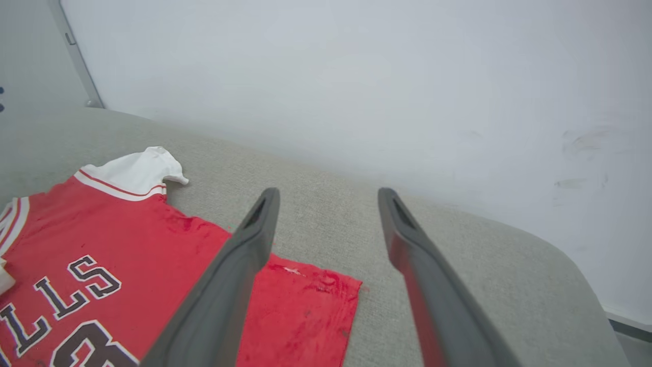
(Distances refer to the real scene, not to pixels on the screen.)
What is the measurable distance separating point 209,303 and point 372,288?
24.0 cm

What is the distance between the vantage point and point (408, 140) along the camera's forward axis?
547 millimetres

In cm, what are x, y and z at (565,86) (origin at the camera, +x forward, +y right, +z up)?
(39.6, 40.3, 15.6)

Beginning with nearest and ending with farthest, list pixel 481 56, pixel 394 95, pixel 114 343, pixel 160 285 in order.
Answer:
1. pixel 114 343
2. pixel 160 285
3. pixel 481 56
4. pixel 394 95

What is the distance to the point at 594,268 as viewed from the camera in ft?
1.753

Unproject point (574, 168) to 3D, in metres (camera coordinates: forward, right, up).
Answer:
(0.451, 0.476, 0.020)

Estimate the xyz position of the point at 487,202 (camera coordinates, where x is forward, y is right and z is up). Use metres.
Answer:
(0.554, 0.368, -0.050)

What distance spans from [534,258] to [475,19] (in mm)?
383

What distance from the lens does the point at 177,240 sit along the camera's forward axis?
288 mm

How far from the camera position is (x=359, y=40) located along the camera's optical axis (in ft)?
1.569

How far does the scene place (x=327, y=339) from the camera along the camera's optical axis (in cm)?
22.6

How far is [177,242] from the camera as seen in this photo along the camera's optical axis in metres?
0.285

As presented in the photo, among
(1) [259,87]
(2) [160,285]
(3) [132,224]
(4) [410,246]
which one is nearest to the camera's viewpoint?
(4) [410,246]

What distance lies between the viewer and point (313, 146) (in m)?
0.650

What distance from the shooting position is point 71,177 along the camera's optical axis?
364 millimetres

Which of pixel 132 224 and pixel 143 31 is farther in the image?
pixel 143 31

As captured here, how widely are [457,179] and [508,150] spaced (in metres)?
0.111

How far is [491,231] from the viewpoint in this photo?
0.378 m

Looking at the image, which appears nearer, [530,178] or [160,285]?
[160,285]

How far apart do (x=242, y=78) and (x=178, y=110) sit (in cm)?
29.5

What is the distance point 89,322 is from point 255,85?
54.5cm

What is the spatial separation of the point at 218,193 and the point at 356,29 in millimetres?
391

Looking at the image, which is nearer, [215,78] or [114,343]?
[114,343]
